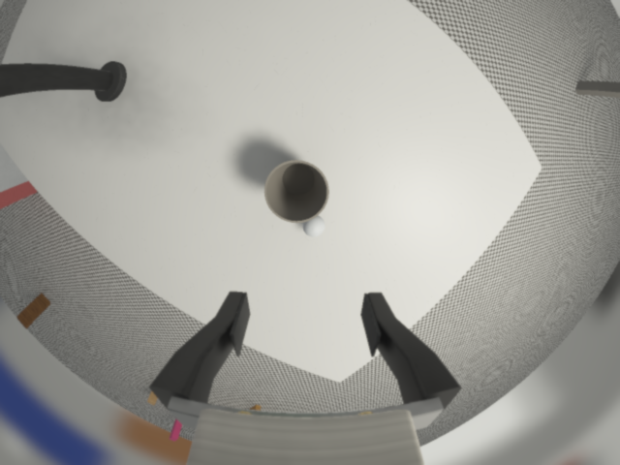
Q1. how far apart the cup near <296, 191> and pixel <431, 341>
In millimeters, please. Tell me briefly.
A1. approx 1765 millimeters

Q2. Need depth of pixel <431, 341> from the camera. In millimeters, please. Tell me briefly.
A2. 1590 millimeters from the camera.

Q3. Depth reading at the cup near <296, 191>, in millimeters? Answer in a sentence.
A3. The cup near <296, 191> sits about 431 millimeters away.

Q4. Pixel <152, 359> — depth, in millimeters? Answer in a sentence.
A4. The camera is 1676 millimeters from pixel <152, 359>.

